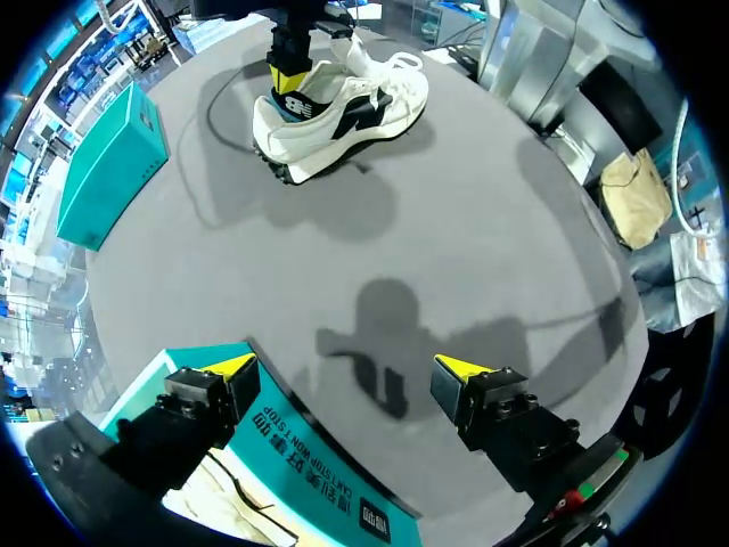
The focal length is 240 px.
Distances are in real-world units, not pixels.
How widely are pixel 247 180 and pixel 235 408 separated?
32.7 cm

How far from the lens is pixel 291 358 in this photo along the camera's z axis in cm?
26.5

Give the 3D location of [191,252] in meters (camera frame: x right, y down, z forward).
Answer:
(-0.245, -0.030, 0.296)

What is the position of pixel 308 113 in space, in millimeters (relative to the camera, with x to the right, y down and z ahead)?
(-60, -194, 243)

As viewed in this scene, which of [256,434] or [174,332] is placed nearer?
[256,434]

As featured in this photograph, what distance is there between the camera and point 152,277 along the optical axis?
0.957ft

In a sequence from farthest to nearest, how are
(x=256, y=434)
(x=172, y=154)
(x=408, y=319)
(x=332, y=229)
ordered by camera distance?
(x=172, y=154)
(x=332, y=229)
(x=408, y=319)
(x=256, y=434)

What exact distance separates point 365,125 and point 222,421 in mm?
332

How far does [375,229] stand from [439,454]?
30.4 centimetres

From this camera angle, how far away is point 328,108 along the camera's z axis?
0.223 m

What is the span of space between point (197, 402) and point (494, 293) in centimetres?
31.2

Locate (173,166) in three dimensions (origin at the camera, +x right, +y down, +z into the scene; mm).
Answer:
(-356, -206, 334)

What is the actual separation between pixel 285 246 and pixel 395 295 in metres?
0.148

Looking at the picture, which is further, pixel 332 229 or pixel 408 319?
pixel 332 229

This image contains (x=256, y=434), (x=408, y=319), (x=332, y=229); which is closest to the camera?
(x=256, y=434)

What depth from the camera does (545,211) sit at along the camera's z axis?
28.9 centimetres

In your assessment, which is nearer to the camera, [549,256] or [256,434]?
[256,434]

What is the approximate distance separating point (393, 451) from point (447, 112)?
1.708ft

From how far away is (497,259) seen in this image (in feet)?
0.913

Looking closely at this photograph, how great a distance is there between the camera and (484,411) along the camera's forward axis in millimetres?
62

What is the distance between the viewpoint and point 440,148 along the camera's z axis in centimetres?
31.3

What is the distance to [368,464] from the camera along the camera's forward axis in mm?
234

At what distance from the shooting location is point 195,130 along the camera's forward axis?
1.149 feet
